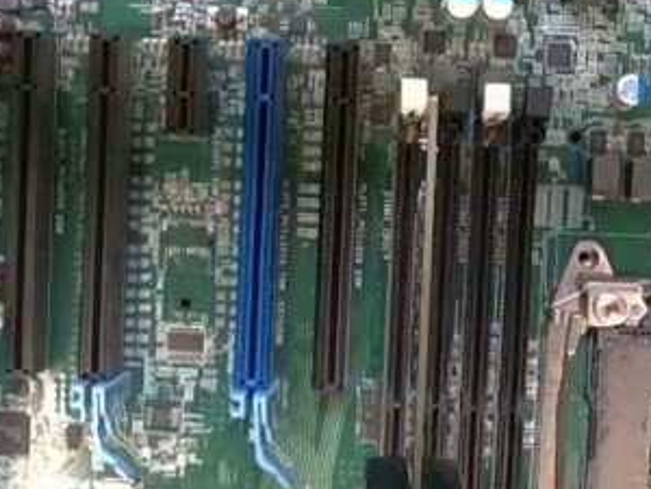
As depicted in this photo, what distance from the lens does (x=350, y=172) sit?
0.221 m

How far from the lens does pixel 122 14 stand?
0.228 meters

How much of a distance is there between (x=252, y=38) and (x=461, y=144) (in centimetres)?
6.1

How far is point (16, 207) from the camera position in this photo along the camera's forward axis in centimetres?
22.3

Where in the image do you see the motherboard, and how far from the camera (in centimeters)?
(196, 237), 23.1 centimeters

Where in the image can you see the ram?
[422,346]

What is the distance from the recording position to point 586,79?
0.737 ft

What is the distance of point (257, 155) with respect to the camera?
220 mm

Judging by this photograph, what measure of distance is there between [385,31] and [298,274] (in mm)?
69

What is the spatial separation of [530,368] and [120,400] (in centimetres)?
11.1

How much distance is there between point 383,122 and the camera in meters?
0.227

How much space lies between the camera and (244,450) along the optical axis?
0.766ft

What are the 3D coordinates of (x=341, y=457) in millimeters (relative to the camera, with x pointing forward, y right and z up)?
(233, 5, -57)

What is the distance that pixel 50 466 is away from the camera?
0.772 feet

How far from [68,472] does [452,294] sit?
0.377ft

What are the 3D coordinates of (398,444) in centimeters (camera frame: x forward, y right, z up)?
(23.1, 2.0, -5.4)
